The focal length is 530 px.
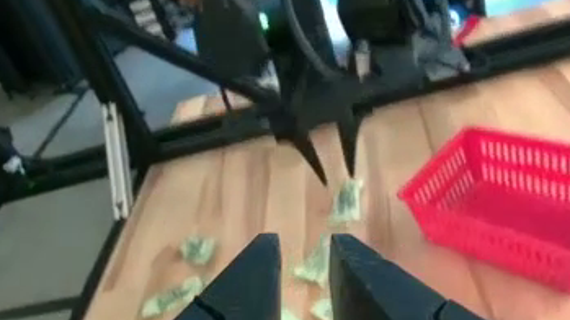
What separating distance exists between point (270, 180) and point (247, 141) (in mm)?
115

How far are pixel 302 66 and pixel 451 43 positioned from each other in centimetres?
29.4

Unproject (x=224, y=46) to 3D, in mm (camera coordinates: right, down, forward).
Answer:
(-47, -87, 408)

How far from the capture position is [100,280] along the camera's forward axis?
1.879 ft

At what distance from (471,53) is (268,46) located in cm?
36.8

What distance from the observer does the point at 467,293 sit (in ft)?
1.363

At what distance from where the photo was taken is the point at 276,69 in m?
0.454

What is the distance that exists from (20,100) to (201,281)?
410.6cm

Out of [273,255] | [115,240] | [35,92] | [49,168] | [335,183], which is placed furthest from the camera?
[35,92]

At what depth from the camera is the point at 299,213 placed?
56.3 centimetres

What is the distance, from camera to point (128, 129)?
72.1cm

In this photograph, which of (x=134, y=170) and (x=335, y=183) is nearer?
(x=335, y=183)

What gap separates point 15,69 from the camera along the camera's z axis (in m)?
3.870

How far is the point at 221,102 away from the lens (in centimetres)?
81.4

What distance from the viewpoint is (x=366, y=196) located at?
550 millimetres

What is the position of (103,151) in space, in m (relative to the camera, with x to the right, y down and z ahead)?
(-0.274, -0.014, 0.793)

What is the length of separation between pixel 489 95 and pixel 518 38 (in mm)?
107

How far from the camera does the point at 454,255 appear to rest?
45.0 cm

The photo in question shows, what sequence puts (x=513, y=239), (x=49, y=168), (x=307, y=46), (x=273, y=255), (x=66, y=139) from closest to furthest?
(x=273, y=255)
(x=513, y=239)
(x=307, y=46)
(x=49, y=168)
(x=66, y=139)

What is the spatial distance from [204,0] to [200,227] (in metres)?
0.280

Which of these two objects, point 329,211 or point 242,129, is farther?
point 242,129

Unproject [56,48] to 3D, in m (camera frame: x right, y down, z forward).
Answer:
(-1.635, -0.799, 3.744)

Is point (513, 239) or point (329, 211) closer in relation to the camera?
point (513, 239)
